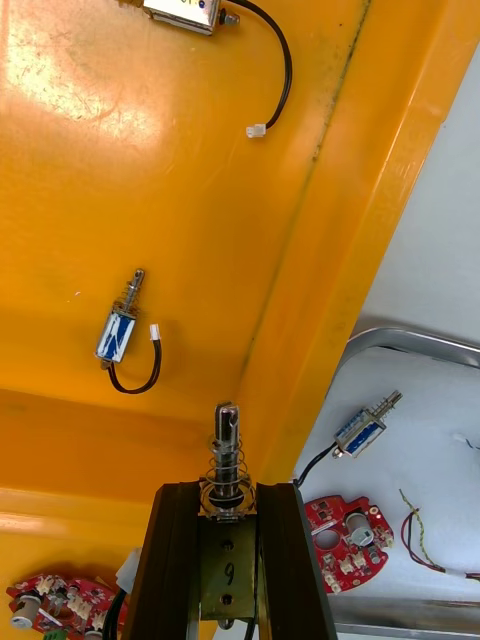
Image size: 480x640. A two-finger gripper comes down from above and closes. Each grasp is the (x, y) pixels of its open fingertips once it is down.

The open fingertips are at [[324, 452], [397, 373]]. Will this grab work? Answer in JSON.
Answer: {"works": true}

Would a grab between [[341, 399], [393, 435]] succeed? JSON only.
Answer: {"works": true}

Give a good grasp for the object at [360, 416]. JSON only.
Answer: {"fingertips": [[325, 403], [394, 442]]}

